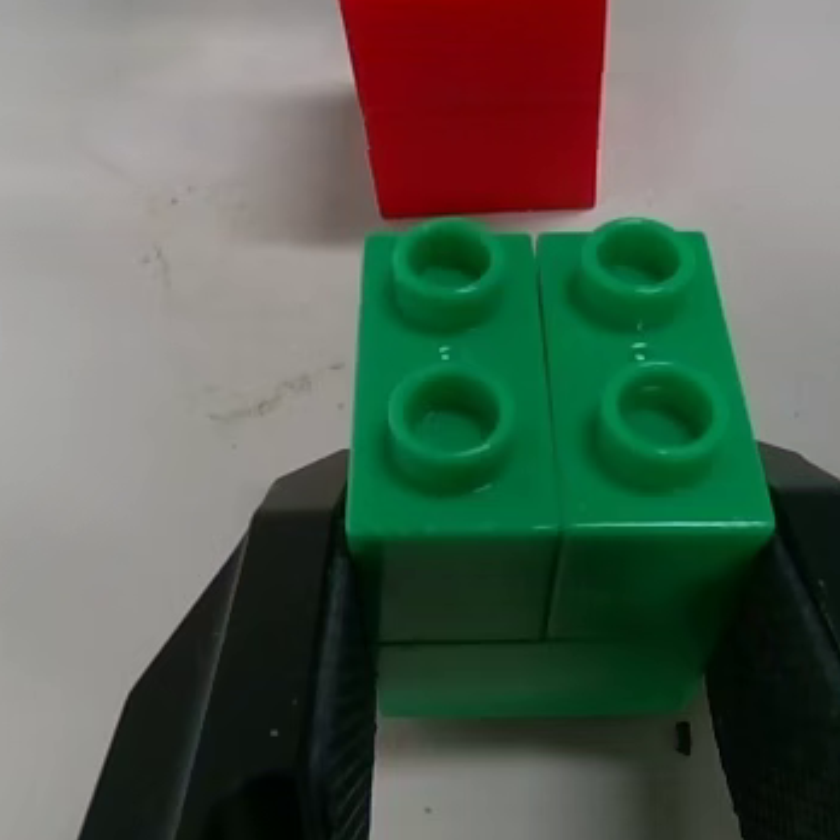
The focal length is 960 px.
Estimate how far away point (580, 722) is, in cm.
9.3
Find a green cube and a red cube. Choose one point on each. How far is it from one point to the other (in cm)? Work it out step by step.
Green cube: at (544, 435), depth ≈ 7.6 cm
Red cube: at (476, 22), depth ≈ 10.9 cm
Difference in the image plane ≈ 4.7 cm
Depth difference = 10.9 - 7.6 = 3.3 cm
Straight-line distance = √(difference in the image plane² + depth difference²) = √(4.7² + 3.3²) = 5.7 cm
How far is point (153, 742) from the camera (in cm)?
6.3
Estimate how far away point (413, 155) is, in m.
0.125
